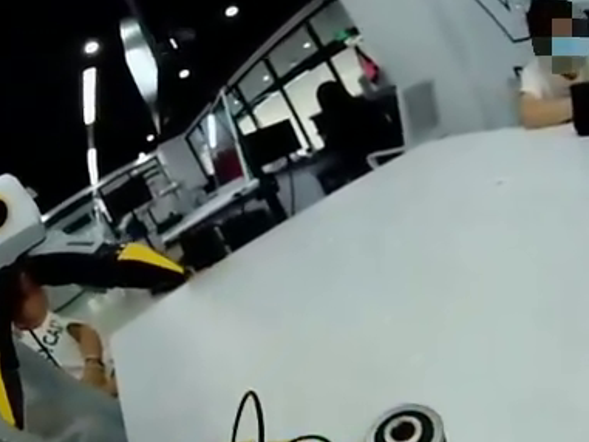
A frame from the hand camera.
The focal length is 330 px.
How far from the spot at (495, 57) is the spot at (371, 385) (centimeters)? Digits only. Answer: 243.4
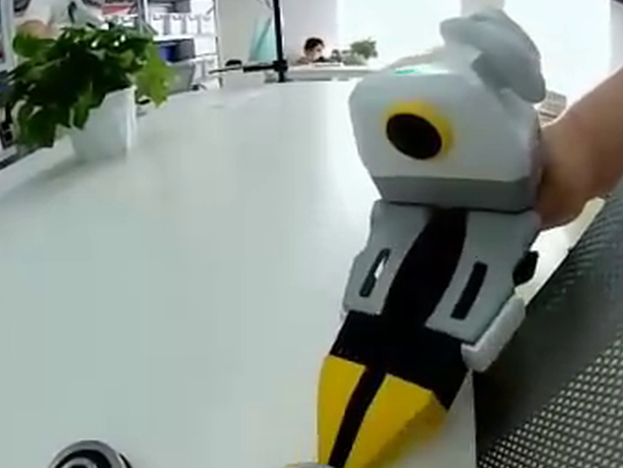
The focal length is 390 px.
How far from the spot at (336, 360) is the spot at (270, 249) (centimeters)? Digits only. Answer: 15.8
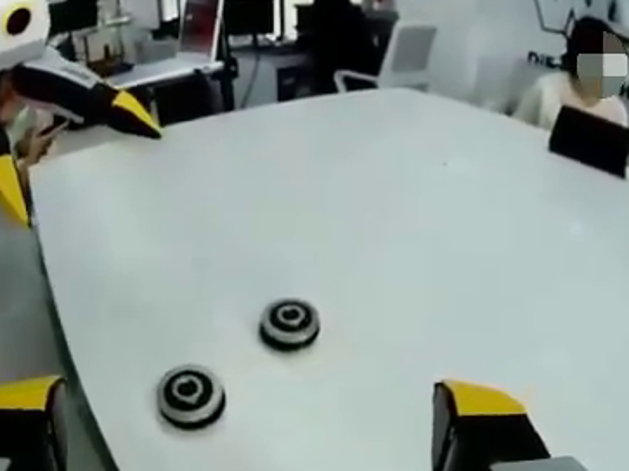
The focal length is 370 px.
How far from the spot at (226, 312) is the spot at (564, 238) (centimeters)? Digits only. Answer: 43.9
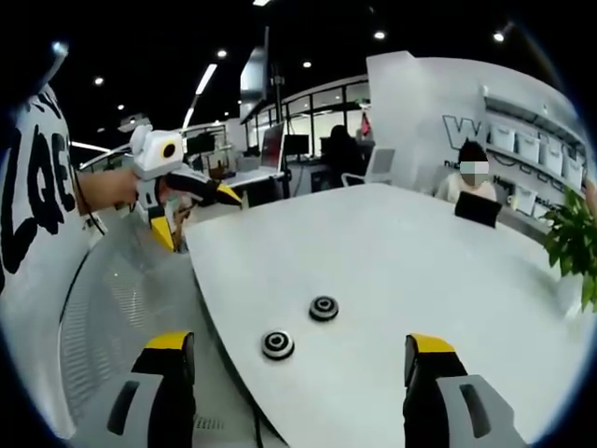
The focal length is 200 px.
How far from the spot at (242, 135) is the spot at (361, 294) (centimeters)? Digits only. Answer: 516.6
